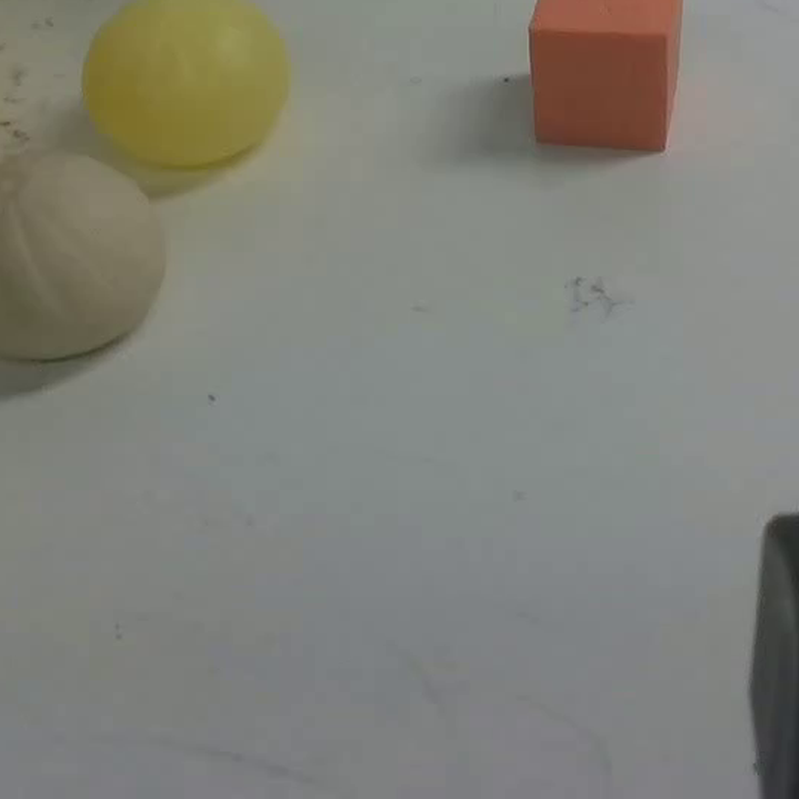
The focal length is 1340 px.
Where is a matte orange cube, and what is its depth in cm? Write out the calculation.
Location: (606, 24)
Opposite edges: (530, 47), (677, 58)
Span in the image = √((677 - 530)² + (58 - 47)²) = 147 px
Real span ≈ 3.6 cm
Distance from the camera = focal length · real span / span in the image = 1340 · 3.6 / 147 = 32.8 cm
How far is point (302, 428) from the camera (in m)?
0.29
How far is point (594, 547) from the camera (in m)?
0.26
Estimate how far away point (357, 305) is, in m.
0.32
